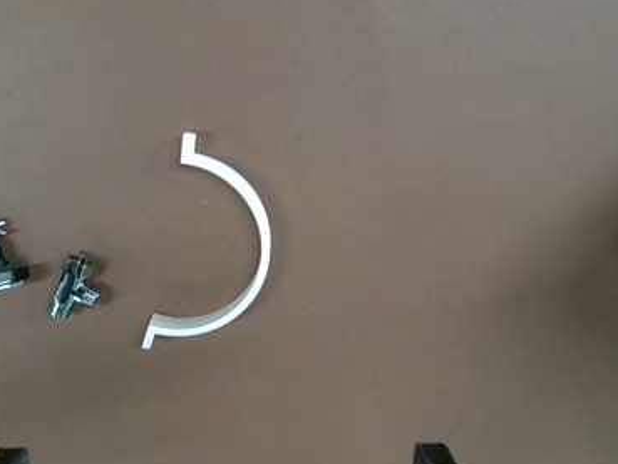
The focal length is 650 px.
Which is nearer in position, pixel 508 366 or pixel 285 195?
pixel 285 195

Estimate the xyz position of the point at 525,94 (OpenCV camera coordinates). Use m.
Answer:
(0.180, -0.115, 0.552)

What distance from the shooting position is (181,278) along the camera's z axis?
0.571 metres

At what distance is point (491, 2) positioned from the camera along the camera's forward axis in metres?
0.534

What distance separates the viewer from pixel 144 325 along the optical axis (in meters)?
0.579

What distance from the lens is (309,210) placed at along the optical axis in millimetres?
564

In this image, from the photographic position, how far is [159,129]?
54.2 cm

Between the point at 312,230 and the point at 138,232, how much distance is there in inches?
5.99

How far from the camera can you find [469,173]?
22.21 inches

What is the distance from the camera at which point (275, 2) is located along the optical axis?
52.5 centimetres

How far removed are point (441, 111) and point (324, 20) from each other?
124 millimetres

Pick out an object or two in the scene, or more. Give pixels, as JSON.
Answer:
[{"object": "thin white half-ring", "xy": [265, 245]}]

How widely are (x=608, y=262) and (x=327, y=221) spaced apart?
25.1cm

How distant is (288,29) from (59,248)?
0.274m

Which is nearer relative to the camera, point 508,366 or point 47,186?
point 47,186

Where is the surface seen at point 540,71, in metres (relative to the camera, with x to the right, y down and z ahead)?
(0.192, -0.134, 0.548)

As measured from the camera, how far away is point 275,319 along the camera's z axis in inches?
22.99

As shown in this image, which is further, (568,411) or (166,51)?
(568,411)
